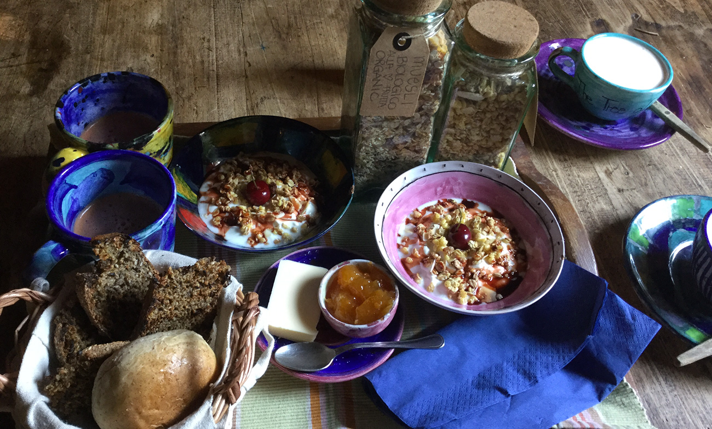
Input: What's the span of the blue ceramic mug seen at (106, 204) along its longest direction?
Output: 13.2 centimeters
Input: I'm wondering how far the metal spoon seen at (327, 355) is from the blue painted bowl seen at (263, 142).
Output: 22.4 centimeters
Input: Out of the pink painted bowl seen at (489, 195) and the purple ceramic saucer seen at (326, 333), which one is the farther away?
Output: the pink painted bowl
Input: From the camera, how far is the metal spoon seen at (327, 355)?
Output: 50.3 centimeters
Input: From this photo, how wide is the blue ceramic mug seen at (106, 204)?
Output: 8.2 centimeters
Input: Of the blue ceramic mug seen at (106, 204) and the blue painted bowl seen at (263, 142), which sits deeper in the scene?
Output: the blue painted bowl
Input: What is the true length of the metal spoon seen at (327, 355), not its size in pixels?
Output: 12.5 centimeters
